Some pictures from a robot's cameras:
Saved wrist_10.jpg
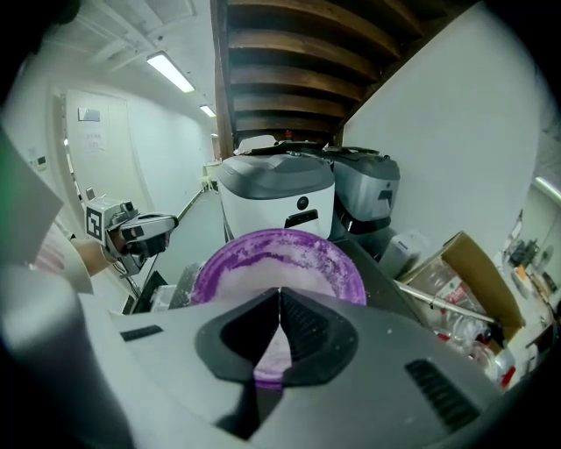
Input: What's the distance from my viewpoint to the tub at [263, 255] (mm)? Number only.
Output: 199
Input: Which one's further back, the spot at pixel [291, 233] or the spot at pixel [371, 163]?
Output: spot at pixel [371, 163]
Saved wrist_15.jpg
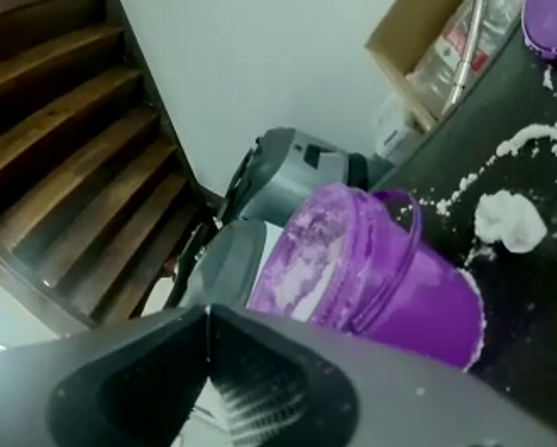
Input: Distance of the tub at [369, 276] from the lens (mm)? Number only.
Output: 150
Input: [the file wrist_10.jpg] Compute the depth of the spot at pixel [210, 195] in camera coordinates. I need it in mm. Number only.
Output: 3339
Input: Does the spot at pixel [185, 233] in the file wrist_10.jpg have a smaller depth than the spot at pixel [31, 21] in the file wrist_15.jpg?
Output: No
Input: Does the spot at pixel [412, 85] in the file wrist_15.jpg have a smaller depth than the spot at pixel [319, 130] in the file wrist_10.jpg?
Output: Yes
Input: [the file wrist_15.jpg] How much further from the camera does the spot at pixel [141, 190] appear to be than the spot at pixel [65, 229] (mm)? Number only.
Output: 396
